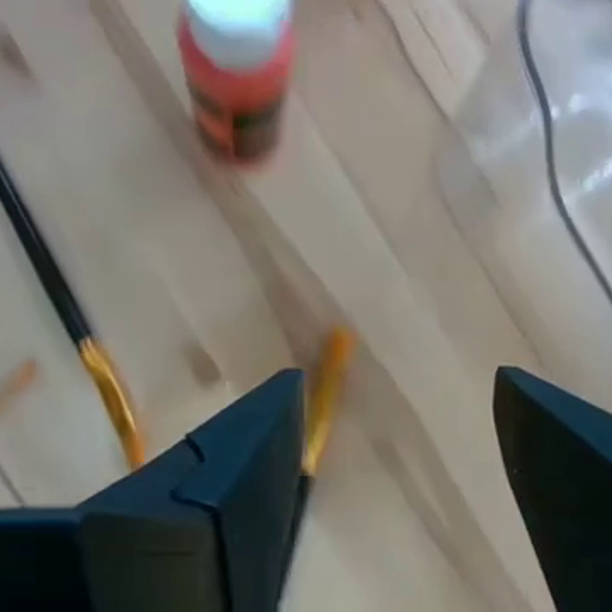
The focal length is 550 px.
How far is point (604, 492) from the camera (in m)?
0.072
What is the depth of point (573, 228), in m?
0.257
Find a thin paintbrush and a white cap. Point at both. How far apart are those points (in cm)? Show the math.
Thin paintbrush: pixel (92, 351), depth ≈ 21.2 cm
White cap: pixel (238, 26), depth ≈ 13.7 cm
Offset across the image ≈ 11.4 cm
Depth offset = 21.2 - 13.7 = 7.5 cm
Distance = √(offset across the image² + depth offset²) = √(11.4² + 7.5²) = 13.6 cm
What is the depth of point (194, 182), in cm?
22.7
